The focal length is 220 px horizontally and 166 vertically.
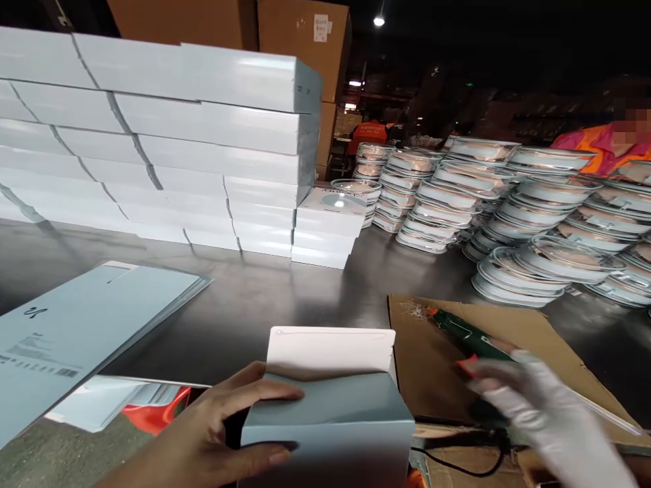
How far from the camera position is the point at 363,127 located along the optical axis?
2.946 meters

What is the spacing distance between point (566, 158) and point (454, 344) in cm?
65.1

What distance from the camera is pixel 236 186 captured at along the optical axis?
1.384 feet

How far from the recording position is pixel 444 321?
383 mm

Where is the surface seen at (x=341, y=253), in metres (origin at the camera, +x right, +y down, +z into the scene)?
(0.040, 0.030, 0.503)

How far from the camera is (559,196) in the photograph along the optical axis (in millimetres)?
438

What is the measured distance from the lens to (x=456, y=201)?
1.657 feet

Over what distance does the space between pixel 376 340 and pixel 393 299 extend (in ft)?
0.766

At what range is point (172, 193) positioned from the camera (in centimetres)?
47.3

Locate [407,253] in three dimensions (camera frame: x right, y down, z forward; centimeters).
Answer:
(27.2, 4.2, 70.0)

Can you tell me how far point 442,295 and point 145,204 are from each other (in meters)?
1.008

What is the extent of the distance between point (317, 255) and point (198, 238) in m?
0.329

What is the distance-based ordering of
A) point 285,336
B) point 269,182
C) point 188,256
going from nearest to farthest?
point 285,336 → point 269,182 → point 188,256

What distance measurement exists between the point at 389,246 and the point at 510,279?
369 millimetres

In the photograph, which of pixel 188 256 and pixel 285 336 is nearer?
pixel 285 336

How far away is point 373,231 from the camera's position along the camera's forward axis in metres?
0.796

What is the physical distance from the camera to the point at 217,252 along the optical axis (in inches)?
23.36

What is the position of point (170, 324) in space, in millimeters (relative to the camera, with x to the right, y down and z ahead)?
(-274, 190, 390)

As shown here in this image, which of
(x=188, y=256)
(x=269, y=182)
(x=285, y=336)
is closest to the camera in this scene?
(x=285, y=336)

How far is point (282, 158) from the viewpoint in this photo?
35.2 centimetres

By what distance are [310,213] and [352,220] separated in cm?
8.7
